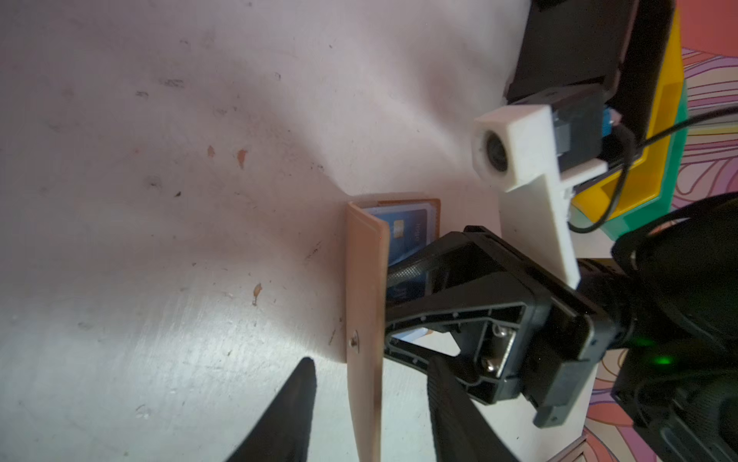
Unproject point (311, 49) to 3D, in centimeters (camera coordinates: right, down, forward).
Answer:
(-3.1, -8.5, 13.1)

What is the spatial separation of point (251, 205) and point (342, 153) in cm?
5.6

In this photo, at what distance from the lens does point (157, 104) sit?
0.101 meters

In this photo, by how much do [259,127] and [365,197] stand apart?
6.9cm

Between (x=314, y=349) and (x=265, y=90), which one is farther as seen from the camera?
(x=314, y=349)

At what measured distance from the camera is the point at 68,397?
98mm

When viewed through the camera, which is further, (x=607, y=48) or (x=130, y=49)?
(x=607, y=48)

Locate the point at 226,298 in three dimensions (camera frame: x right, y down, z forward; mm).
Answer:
(-71, 32, 124)

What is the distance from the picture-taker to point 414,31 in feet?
0.546

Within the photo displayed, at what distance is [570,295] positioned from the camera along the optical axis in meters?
0.122

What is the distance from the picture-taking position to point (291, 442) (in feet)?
0.228

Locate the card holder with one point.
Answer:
[365, 280]

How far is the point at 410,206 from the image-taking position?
18.2 centimetres

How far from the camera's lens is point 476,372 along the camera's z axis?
13.6 cm

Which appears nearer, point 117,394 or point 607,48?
point 117,394

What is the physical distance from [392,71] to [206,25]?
0.322ft

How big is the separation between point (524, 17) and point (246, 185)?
0.282 m

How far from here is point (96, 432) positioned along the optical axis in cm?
10.4
